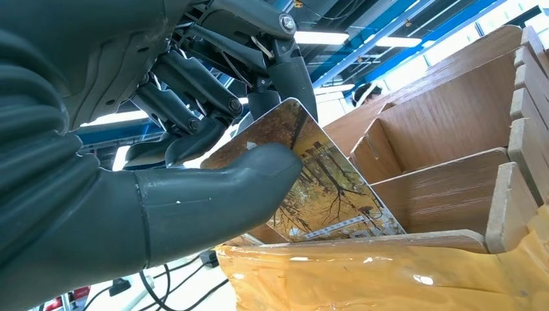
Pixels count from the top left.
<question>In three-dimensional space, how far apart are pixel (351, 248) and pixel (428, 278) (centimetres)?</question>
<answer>2.5 centimetres or so.</answer>
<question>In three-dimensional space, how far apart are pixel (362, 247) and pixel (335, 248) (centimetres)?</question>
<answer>1.3 centimetres or so.</answer>
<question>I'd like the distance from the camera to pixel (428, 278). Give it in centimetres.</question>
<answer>7.3 centimetres, roughly.</answer>
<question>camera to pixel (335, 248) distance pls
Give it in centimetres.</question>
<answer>Around 9.9 centimetres.</answer>
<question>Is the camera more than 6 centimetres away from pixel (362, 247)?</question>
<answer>Yes.</answer>
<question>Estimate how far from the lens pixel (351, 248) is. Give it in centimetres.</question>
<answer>The camera is 9.3 centimetres from pixel (351, 248).</answer>
